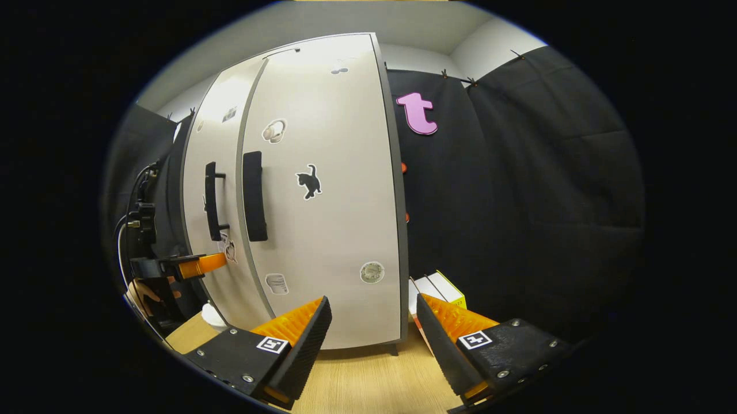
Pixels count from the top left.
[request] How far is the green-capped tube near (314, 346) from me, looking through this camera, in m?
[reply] not in the image
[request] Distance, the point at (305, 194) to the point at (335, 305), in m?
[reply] 0.242
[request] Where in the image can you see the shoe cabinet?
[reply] (306, 189)
